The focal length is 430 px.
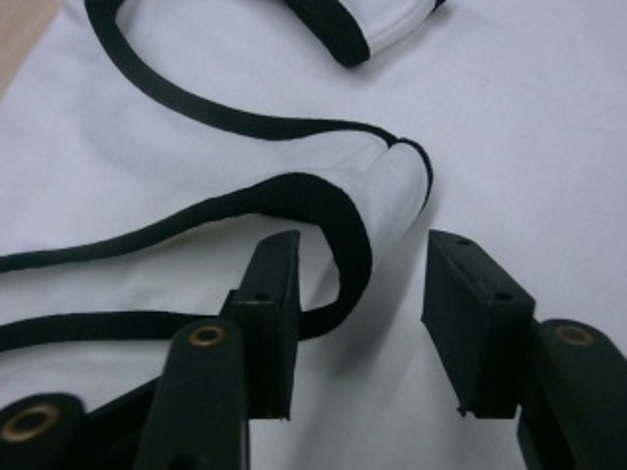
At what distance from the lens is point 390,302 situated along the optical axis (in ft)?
0.348

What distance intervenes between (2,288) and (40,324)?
0.099ft

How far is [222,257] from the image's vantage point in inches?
4.89

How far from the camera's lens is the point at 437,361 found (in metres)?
0.098

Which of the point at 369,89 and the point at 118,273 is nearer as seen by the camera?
the point at 118,273

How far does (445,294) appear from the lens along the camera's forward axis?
8.1 centimetres

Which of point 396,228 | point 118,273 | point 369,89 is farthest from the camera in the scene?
point 369,89

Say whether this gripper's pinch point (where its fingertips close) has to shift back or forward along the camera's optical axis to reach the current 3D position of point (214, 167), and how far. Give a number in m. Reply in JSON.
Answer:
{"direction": "forward", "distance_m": 0.026}

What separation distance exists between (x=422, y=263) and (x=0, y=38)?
0.215 m

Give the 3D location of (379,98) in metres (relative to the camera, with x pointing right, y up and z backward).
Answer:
(0.024, 0.049, -0.151)

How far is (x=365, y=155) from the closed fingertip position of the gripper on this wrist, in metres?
0.036

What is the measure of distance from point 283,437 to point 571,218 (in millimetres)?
103

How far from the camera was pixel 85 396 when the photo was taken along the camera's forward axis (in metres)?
0.108

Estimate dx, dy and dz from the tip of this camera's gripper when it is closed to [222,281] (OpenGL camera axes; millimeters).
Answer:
(-40, -7, -9)

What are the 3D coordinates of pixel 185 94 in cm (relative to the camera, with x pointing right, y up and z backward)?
(-4.7, 5.2, -15.8)

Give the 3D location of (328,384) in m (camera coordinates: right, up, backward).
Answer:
(0.004, -0.040, -0.114)

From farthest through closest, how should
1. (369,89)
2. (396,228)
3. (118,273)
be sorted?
(369,89) > (118,273) > (396,228)

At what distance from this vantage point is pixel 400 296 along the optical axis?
0.349 feet

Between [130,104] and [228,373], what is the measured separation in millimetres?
140

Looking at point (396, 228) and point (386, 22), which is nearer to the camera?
point (396, 228)

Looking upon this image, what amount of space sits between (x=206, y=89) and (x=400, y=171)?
0.300ft

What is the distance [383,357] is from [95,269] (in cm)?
8.9

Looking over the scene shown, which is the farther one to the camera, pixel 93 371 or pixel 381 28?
pixel 381 28

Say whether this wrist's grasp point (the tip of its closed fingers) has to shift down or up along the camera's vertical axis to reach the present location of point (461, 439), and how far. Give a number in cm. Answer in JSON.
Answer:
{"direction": "down", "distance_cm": 4.4}

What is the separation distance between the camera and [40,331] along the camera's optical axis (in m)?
0.112

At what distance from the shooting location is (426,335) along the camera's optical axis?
3.99 inches

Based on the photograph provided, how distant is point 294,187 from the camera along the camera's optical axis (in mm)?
110
